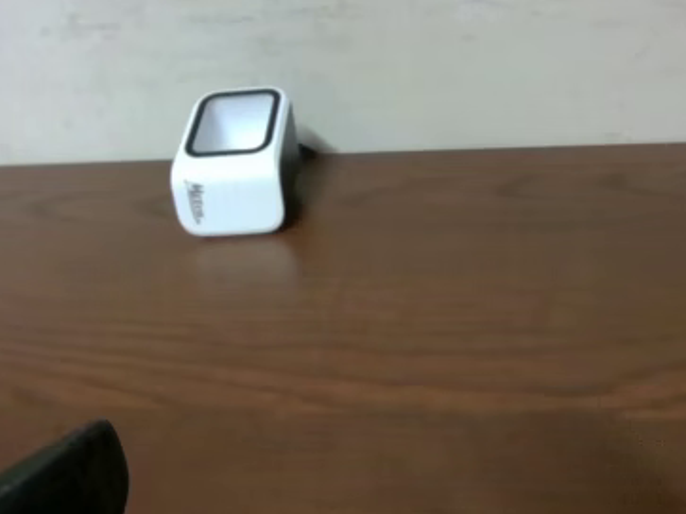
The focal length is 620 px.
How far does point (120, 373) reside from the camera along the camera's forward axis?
0.390 meters

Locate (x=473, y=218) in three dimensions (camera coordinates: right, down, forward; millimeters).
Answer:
(105, -31, 483)

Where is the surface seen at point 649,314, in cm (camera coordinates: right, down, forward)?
(18.6, 3.5, 35.4)

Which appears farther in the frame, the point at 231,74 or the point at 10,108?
the point at 10,108

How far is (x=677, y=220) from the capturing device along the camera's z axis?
435mm

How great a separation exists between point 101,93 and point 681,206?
56.6cm

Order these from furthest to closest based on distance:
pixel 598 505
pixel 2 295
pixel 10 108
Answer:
pixel 10 108 > pixel 2 295 > pixel 598 505

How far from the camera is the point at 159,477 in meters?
0.316

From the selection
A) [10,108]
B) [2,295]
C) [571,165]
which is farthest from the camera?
[10,108]

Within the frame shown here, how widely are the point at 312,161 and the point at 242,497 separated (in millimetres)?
389

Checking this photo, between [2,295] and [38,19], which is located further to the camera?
[38,19]

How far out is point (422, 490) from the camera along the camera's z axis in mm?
282

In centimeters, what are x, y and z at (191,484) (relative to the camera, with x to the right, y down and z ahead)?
(-7.2, 11.0, 30.9)

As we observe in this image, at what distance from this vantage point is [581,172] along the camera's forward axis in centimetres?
52.3

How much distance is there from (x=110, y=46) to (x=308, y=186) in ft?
0.808

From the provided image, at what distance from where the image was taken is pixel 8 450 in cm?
35.0

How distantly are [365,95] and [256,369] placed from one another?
0.322m

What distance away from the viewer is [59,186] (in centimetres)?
66.1

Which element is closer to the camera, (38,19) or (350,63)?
(350,63)

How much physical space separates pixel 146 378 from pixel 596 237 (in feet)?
1.046

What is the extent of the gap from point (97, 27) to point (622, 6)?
492 millimetres

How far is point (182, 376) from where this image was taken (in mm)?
379

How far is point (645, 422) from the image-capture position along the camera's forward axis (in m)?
0.290
